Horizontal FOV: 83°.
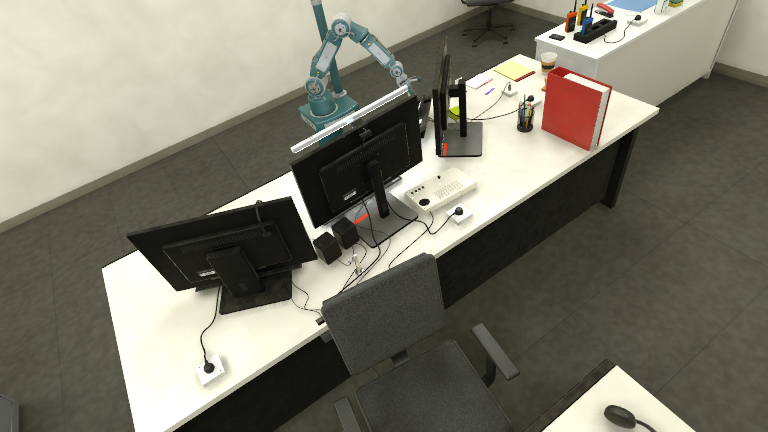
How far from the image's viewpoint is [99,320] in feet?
9.123

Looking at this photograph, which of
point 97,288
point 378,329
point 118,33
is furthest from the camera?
point 118,33

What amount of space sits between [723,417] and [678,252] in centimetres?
91.9

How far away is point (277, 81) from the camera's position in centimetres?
424.0

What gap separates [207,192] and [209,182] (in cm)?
13.0

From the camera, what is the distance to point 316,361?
1940 millimetres

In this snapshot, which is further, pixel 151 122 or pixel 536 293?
pixel 151 122

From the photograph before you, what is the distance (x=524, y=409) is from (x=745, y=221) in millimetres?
1786

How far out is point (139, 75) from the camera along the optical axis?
11.662ft

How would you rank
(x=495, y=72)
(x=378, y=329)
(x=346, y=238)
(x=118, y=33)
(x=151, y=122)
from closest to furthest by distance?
(x=378, y=329) < (x=346, y=238) < (x=495, y=72) < (x=118, y=33) < (x=151, y=122)

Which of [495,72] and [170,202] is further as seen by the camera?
[170,202]

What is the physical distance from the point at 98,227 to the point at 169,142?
98.1cm

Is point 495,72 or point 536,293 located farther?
point 495,72

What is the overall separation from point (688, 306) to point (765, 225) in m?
0.800

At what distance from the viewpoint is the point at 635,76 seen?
9.561ft

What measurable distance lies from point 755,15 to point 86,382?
5.137 metres

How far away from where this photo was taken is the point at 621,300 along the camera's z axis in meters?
2.312

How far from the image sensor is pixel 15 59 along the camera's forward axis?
3073 mm

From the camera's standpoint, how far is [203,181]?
3664 mm

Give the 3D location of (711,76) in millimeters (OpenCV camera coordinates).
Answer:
(2709, -1154, 3576)

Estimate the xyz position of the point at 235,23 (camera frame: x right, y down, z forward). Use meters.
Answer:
(-1.287, -1.668, 3.746)

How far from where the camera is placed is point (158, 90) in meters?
3.694

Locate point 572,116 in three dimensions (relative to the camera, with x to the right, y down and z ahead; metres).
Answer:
(0.892, -0.471, 2.045)
